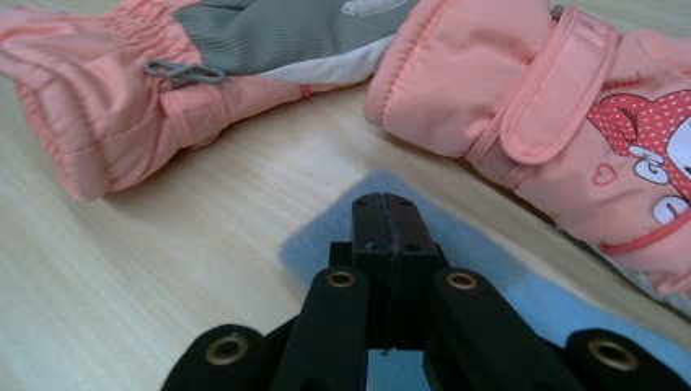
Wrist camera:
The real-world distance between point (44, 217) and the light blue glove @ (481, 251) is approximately 7.1 inches.
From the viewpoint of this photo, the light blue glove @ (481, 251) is 5.4 inches away.
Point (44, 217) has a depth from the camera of 5.8 inches.
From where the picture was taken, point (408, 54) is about 5.1 inches away.
